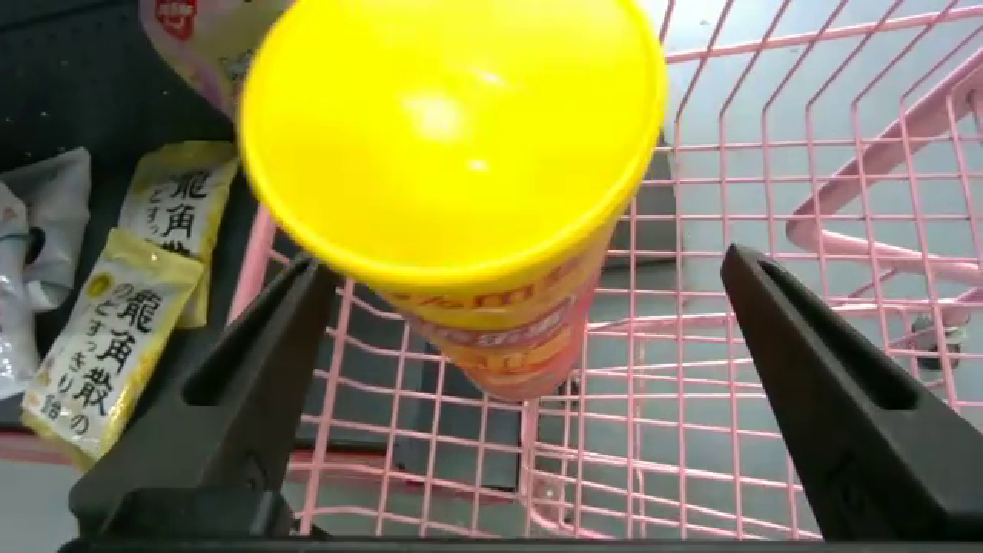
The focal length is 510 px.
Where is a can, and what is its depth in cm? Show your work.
Position in the image: (452, 117)
Edge pixels: (246, 82), (618, 219)
Span in pixels = √((618 - 246)² + (219 - 82)²) = 396 px
True span ≈ 6.7 cm
Depth = focal length × true span / span in pixels = 510 × 6.7 / 396 = 8.6 cm
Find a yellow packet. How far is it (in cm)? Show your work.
Position in the image: (86, 386)
Edge pixels: (57, 443), (160, 249)
Span in pixels = √((160 - 57)² + (443 - 249)²) = 220 px
True span ≈ 18.8 cm
Depth = focal length × true span / span in pixels = 510 × 18.8 / 220 = 43.6 cm
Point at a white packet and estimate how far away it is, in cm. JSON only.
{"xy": [49, 183], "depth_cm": 53.2}
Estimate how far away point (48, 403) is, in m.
0.450
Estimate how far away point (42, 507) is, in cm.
94.7
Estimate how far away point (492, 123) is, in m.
0.081
